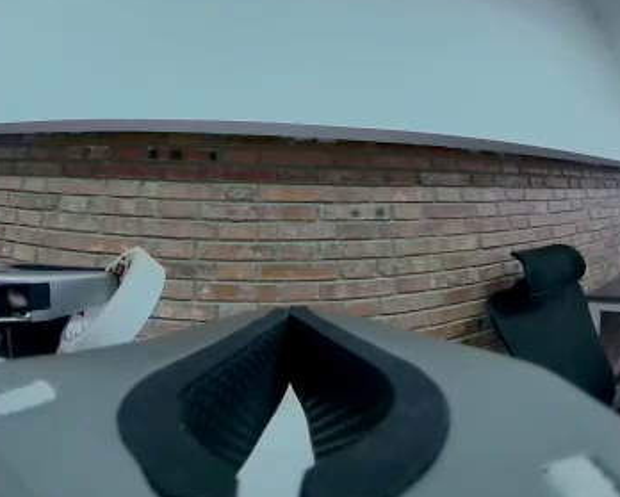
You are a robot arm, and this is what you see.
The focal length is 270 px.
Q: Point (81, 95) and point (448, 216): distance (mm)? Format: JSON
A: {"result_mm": 1294}
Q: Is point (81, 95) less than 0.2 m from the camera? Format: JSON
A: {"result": false}
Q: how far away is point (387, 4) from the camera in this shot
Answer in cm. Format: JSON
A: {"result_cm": 75.1}
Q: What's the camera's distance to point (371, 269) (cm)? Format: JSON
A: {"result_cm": 86.6}
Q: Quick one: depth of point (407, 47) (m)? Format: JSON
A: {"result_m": 0.760}
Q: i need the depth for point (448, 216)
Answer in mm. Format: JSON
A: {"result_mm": 929}
